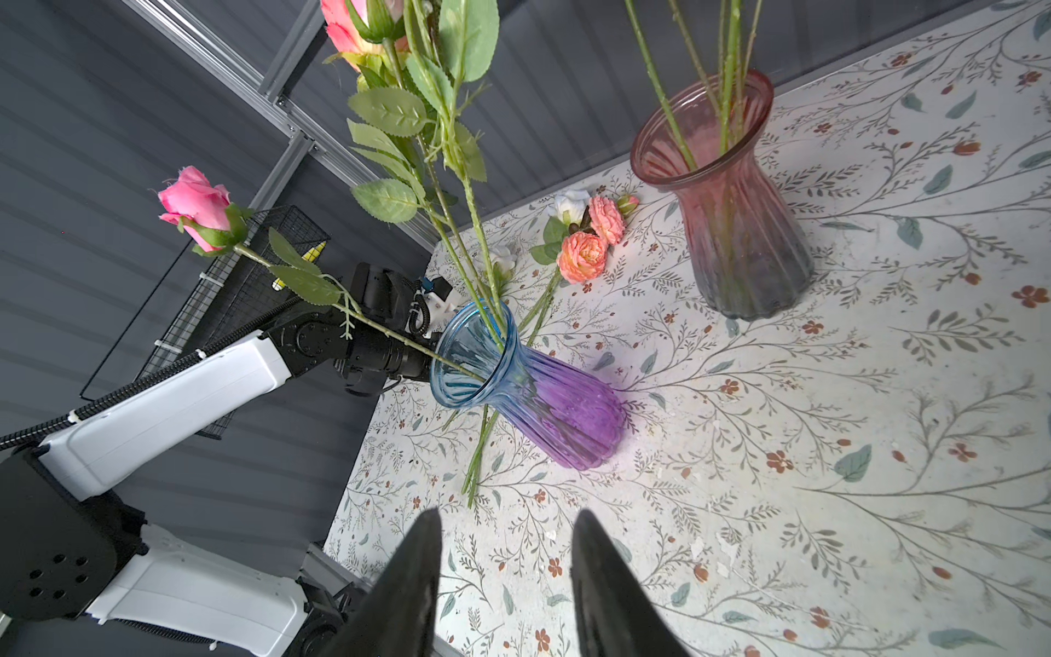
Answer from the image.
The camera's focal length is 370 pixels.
(1) A bar sliding in from the left side of the image would reach which one last, the pink rose at x=582, y=256 or the red vase?
A: the pink rose
B: the red vase
Solution: B
(2) Pushing it toward the image centre, which direction does the red vase go: left or right?
A: right
B: left
Solution: B
(3) If someone wrongly assumed the pink rose at x=582, y=256 and the red vase were equally far from the camera, would they overestimate or underestimate how big the pink rose at x=582, y=256 is compared with the red vase?
A: overestimate
B: underestimate
Solution: B
